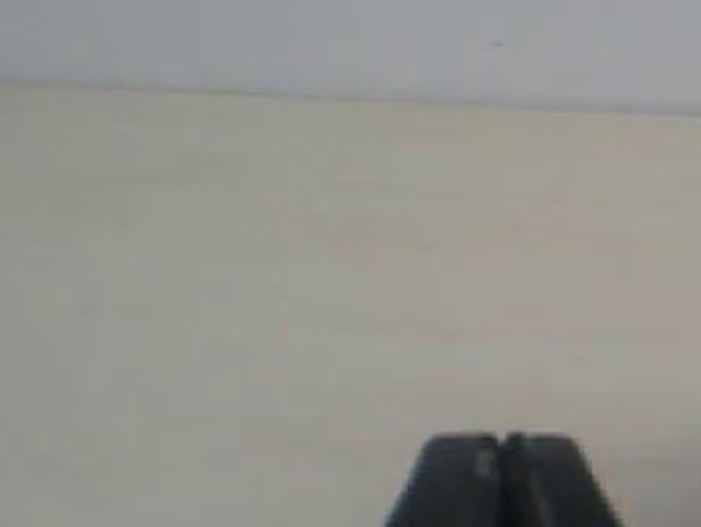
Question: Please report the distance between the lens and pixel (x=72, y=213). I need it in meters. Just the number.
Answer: 0.603

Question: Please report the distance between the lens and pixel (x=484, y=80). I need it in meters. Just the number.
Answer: 0.696

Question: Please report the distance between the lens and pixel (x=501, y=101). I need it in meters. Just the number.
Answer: 0.702

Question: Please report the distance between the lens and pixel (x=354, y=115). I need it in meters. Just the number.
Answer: 0.691

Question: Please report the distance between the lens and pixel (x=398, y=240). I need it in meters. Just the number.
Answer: 0.578

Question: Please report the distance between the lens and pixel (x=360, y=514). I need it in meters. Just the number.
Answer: 0.429

